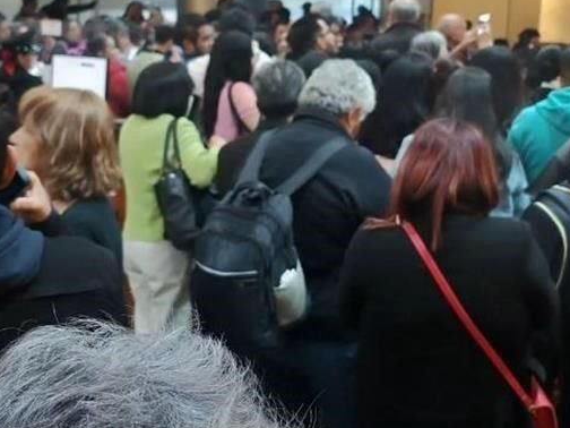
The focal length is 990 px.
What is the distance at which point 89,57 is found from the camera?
6.33m

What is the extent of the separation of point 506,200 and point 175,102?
1.50 m

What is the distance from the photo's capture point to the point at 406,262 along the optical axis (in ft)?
8.92

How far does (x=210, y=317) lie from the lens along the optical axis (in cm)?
310

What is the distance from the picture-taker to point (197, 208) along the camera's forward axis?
14.4 feet

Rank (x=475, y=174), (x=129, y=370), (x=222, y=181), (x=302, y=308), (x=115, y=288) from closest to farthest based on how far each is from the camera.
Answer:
(x=129, y=370) → (x=115, y=288) → (x=475, y=174) → (x=302, y=308) → (x=222, y=181)

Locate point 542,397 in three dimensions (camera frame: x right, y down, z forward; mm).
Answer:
(740, 528, 2858)

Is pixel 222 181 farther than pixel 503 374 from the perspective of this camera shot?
Yes

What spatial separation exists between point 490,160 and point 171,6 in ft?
67.8

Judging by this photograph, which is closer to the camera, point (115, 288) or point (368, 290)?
point (115, 288)

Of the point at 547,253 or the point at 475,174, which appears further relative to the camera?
the point at 547,253

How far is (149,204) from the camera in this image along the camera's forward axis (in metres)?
4.47

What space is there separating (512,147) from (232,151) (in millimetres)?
1232

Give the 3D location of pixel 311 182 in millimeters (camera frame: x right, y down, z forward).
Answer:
(90, -105, 3351)

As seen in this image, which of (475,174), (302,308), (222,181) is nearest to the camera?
(475,174)

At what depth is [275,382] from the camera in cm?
326

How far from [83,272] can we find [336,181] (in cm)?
163

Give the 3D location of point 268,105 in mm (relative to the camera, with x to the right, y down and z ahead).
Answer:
(-66, -434, 3977)

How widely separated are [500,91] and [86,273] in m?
3.47

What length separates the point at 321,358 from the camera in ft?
11.2

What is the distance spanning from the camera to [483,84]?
3.88 m

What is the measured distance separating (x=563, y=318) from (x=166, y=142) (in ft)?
6.08

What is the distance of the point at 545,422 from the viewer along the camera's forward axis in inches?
112
